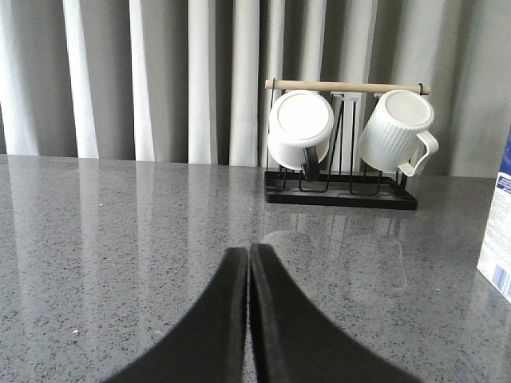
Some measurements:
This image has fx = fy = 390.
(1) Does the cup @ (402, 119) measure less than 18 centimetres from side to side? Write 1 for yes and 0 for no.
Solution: 1
